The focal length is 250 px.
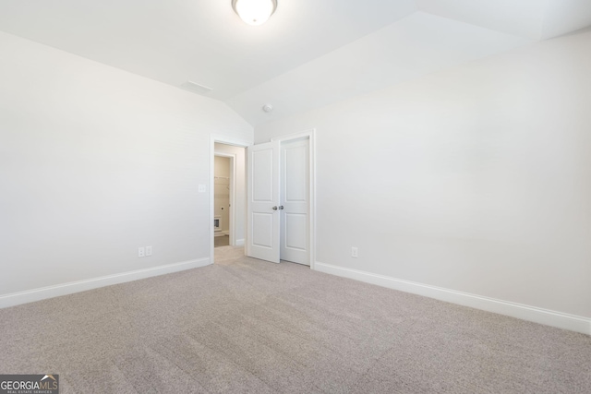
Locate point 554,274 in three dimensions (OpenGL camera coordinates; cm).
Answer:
(216, -65, -207)

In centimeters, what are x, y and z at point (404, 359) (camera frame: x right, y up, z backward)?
(72, -107, -163)

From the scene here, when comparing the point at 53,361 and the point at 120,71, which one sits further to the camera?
the point at 120,71

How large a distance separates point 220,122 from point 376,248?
3100mm

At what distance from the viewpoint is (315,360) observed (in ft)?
5.28

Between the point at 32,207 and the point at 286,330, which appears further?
the point at 32,207

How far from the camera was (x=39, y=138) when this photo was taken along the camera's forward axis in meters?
2.57

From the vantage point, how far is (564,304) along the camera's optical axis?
2027 mm

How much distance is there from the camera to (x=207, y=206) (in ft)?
12.9

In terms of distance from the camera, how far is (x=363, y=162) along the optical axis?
3.20m

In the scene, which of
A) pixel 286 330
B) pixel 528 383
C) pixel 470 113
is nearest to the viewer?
pixel 528 383

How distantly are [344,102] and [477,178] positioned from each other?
6.00ft

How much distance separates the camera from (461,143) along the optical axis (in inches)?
98.2

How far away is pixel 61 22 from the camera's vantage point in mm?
2268

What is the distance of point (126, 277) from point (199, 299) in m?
1.23

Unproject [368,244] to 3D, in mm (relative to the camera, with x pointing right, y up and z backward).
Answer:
(931, -597, -3145)

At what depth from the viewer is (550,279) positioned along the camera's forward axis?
2084 mm

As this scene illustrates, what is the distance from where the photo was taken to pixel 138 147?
3244mm

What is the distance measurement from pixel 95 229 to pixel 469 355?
3799 mm

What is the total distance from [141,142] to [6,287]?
1973 millimetres

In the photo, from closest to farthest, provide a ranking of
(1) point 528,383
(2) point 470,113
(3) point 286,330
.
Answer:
(1) point 528,383, (3) point 286,330, (2) point 470,113

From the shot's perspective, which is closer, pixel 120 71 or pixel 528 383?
pixel 528 383

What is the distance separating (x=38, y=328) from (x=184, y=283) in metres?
1.28
